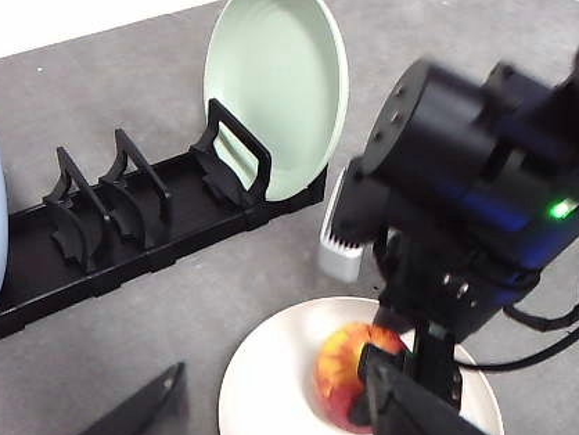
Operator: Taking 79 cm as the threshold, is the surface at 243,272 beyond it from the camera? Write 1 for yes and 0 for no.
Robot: 0
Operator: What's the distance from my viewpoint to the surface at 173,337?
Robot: Roughly 51.0 cm.
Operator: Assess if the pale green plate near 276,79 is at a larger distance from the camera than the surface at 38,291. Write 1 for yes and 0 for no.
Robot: 1
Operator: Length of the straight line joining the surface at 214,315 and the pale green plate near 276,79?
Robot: Roughly 23.3 cm.
